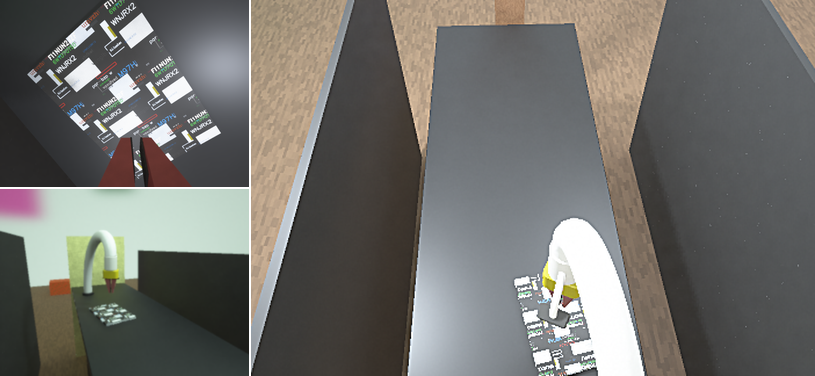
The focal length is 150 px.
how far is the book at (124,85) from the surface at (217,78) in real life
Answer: Best guess: 13.4 centimetres.
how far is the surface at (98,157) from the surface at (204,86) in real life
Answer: Best guess: 20.8 centimetres.
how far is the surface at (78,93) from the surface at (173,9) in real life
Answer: Best guess: 16.5 centimetres.
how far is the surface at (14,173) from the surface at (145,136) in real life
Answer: Best guess: 54.7 centimetres.
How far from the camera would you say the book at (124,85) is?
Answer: It's 20.7 centimetres away.
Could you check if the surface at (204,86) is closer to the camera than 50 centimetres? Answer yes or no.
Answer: Yes.
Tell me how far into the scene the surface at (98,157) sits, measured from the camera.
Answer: I'd say 26.4 centimetres.
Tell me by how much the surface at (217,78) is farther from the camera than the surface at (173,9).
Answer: The gap is 2.8 centimetres.
